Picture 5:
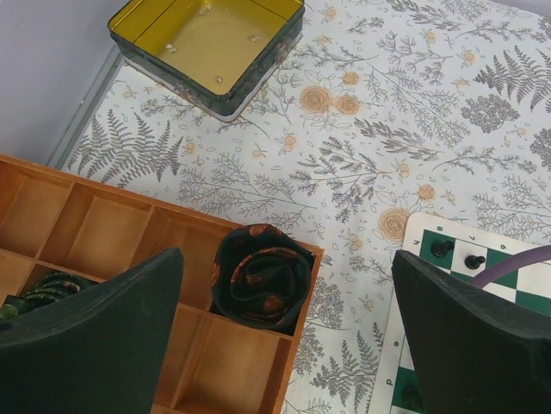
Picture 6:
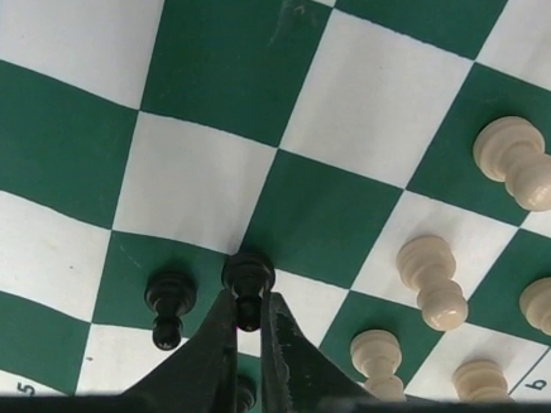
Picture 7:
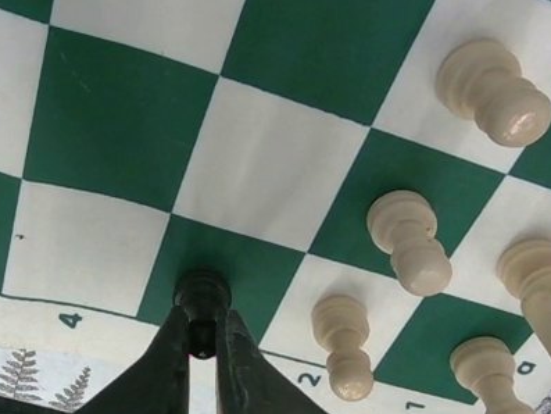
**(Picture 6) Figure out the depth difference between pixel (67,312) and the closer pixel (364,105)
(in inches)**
1.2 inches more distance.

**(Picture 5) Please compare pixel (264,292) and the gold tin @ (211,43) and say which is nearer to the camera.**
That's pixel (264,292).

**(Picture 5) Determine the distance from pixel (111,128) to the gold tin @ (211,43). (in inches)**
6.5 inches

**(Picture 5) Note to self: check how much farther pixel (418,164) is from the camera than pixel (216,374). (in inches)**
Roughly 2.7 inches.

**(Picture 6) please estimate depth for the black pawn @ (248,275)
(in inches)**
It's 6.2 inches away.

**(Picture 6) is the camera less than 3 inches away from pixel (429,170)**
No

